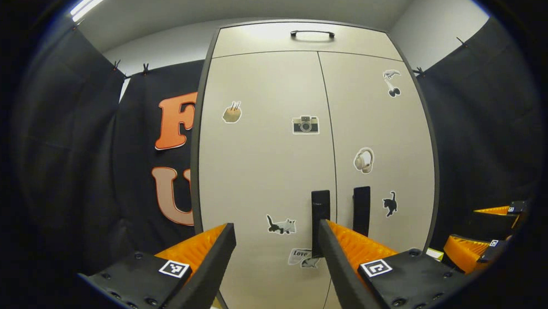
> What's the depth to the spot at pixel (x=266, y=111) (centimeters)? Round it. Answer in JSON.
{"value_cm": 32}
> Q: distance between the spot at pixel (x=165, y=32) and the spot at pixel (x=249, y=86) (centimeters)? Round it. Answer in JSON.
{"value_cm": 206}
> Out of the spot at pixel (x=304, y=82) and the spot at pixel (x=165, y=32), which is closer in? Answer in JSON.
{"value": "spot at pixel (x=304, y=82)"}
> Looking at this photo, what's the depth of the spot at pixel (x=350, y=77) (centimeters)? Round it. Answer in JSON.
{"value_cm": 31}
> quick q: the spot at pixel (x=260, y=273) under 60 cm from the cam? Answer in JSON.
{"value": true}
